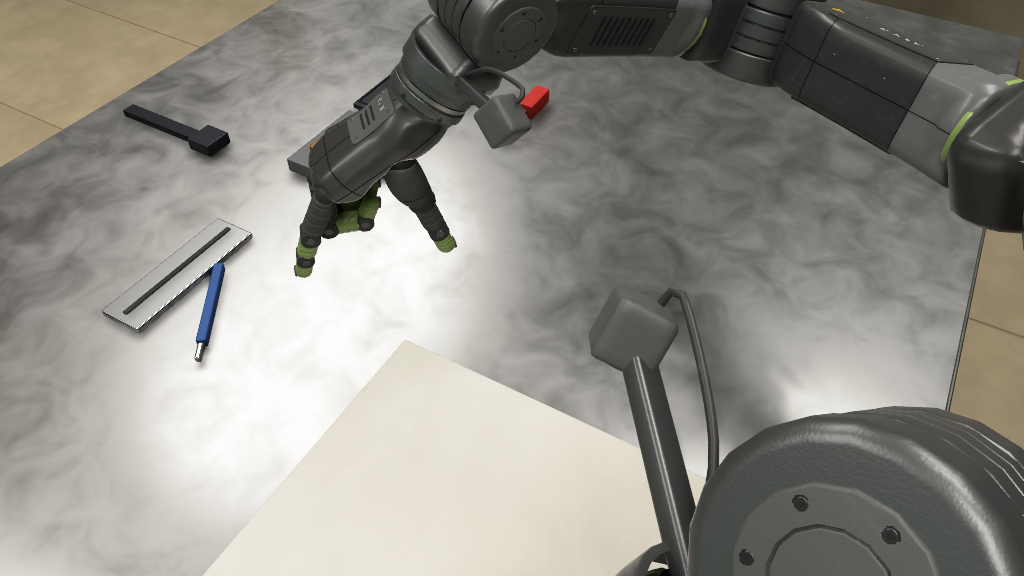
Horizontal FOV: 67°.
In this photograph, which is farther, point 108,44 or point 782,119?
point 108,44

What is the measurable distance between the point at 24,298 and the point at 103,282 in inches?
2.92

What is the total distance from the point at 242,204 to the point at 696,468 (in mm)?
571

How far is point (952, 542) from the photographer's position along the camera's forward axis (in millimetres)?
140

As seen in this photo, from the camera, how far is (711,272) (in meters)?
0.82

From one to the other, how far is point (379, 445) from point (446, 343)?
0.14 meters

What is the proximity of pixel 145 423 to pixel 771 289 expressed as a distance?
0.61 meters

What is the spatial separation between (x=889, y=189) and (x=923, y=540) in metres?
0.88

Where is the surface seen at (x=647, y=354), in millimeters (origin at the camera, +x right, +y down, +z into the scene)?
(43, 21, 248)

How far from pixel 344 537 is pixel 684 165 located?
0.60 metres

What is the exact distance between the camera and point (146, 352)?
28.91 inches

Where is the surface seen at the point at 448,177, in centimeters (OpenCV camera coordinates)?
(-7.5, -13.1, 92.4)

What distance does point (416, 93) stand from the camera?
53.8 centimetres

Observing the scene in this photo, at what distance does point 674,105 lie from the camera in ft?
3.40

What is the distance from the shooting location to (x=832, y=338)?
76.0 cm

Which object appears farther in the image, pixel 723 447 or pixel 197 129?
pixel 197 129

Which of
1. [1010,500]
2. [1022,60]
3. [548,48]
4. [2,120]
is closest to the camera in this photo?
[1010,500]

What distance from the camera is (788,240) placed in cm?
85.7

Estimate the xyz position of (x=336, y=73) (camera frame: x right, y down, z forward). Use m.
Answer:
(-0.244, -0.298, 1.079)

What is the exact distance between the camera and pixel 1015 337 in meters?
1.95

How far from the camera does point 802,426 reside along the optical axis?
0.16 m

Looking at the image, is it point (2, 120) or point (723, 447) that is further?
point (2, 120)

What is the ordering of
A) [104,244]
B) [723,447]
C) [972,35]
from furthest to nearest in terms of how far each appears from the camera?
[972,35]
[104,244]
[723,447]
